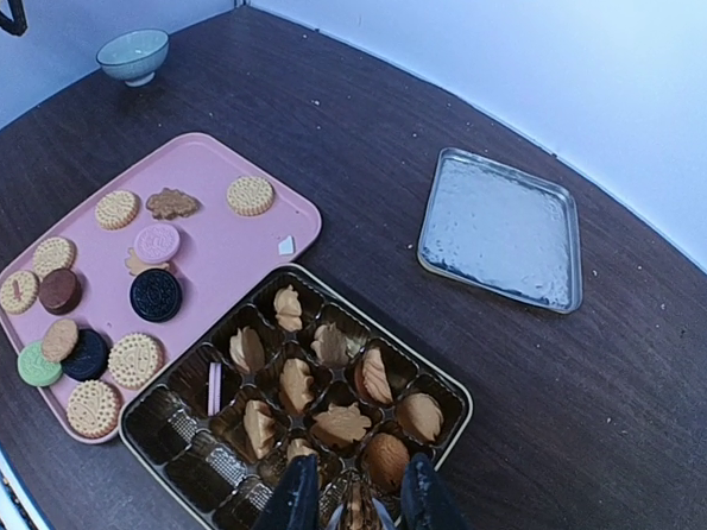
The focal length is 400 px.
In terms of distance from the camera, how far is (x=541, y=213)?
0.443m

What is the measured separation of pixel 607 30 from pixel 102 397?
0.664m

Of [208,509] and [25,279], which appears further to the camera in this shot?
[25,279]

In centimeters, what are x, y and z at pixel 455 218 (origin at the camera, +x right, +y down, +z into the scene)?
(10.9, -5.0, 41.8)

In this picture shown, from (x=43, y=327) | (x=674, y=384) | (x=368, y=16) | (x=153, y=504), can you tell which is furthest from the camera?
(x=368, y=16)

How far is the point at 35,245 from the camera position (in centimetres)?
32.6

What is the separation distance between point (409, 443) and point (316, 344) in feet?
0.316

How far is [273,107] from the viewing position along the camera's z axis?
49.5 cm

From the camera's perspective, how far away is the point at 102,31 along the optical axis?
20.74 inches

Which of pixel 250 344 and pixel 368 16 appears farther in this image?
pixel 368 16

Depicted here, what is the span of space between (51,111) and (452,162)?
0.587m

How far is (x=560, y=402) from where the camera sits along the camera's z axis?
32.1 cm

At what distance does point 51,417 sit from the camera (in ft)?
0.840

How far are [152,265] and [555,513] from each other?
411 mm

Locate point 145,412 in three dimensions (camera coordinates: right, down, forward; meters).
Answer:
(-0.141, 0.101, 0.237)

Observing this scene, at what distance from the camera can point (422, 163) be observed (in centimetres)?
46.7

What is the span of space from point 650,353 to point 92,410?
54.5 cm

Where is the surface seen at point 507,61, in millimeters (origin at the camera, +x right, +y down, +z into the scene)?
(223, -292, 500)

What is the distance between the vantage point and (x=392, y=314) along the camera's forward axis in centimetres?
35.4

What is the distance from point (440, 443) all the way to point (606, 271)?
0.313 m

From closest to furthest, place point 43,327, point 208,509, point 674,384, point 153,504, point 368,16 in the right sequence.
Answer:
point 208,509
point 153,504
point 43,327
point 674,384
point 368,16

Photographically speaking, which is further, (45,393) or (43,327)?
(43,327)

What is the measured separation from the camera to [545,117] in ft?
1.701
